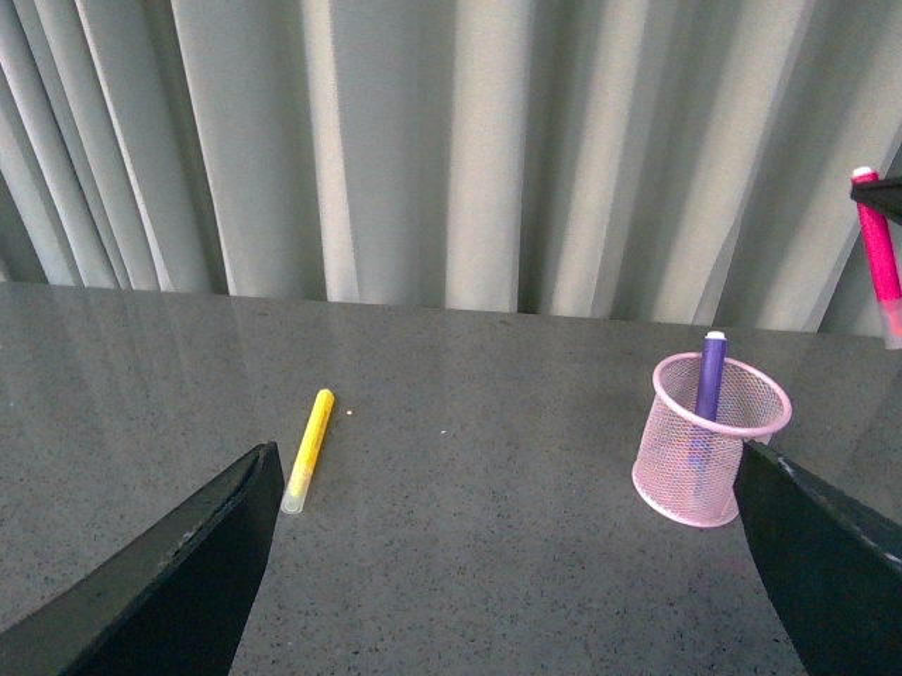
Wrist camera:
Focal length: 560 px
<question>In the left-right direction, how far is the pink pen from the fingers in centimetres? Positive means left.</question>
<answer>-22.4</answer>
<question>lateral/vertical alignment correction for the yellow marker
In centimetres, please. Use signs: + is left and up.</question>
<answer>(12.1, -22.7)</answer>
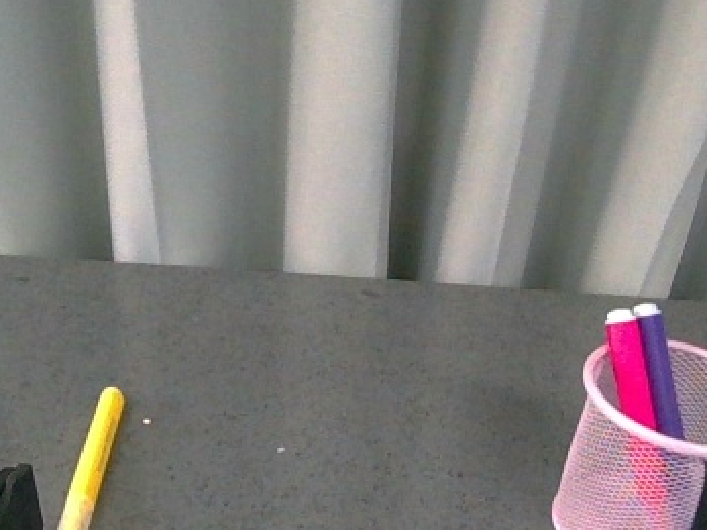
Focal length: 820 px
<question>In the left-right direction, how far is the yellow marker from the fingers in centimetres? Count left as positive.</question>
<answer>11.5</answer>
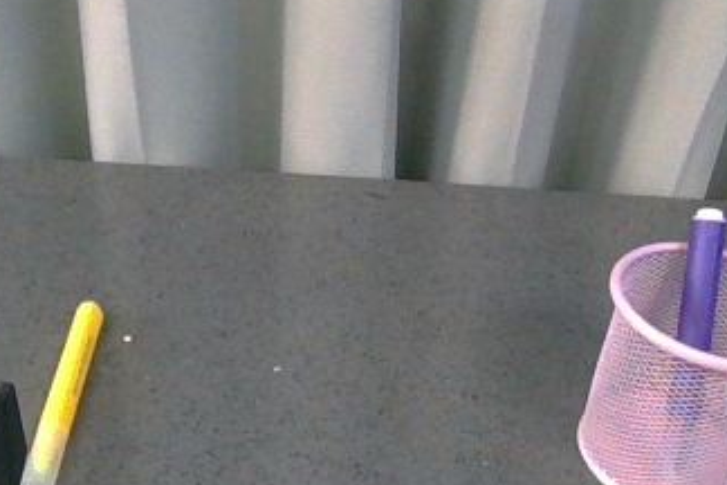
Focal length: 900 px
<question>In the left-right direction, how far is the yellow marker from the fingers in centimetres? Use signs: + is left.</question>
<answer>12.1</answer>
